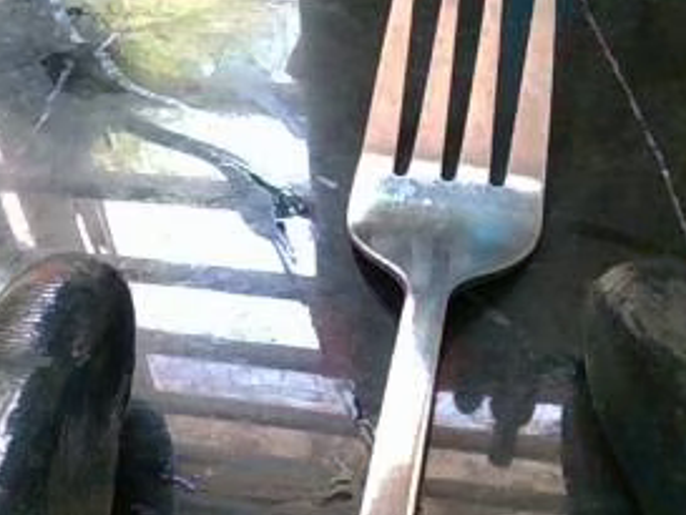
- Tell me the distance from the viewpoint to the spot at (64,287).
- 9.1 cm.
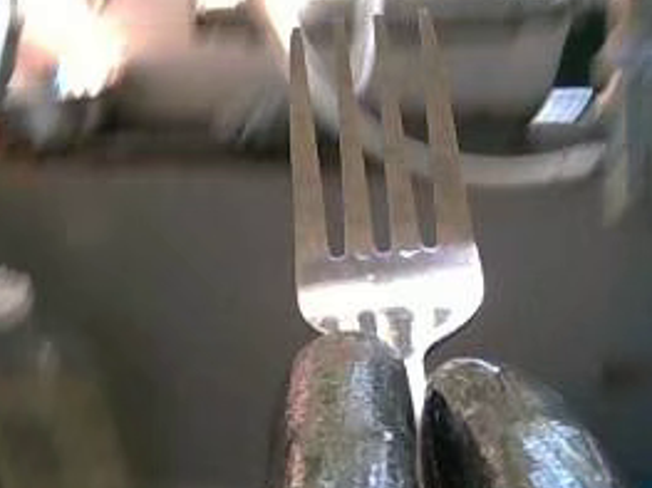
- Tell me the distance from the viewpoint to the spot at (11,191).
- 56.4 cm.
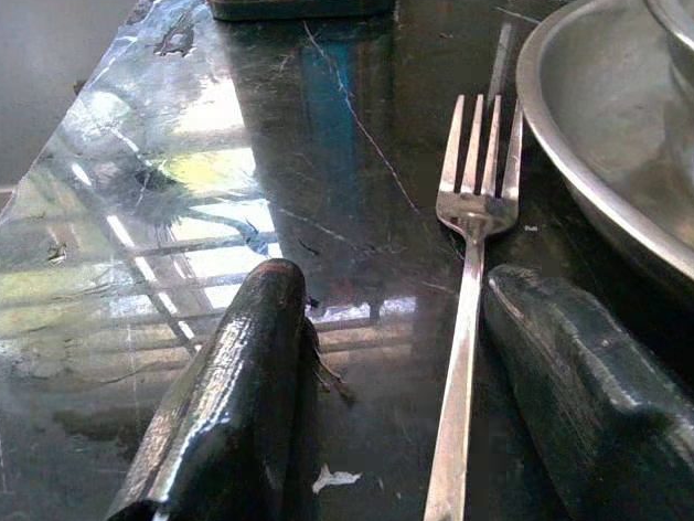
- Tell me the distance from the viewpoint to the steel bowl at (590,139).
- 12.6 cm.
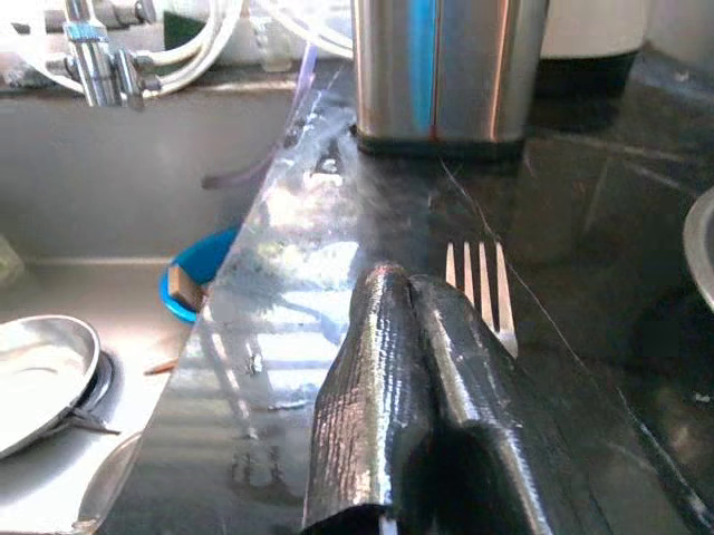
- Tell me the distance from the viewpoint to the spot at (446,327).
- 7.0 cm.
